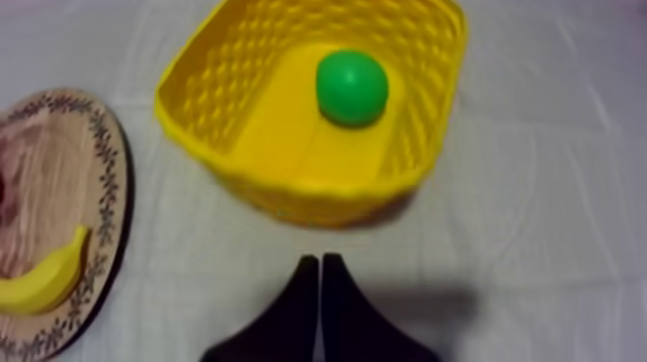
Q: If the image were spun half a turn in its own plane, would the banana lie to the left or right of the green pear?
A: right
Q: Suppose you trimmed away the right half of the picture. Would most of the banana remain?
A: yes
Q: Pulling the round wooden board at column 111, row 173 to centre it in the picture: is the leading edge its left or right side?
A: right
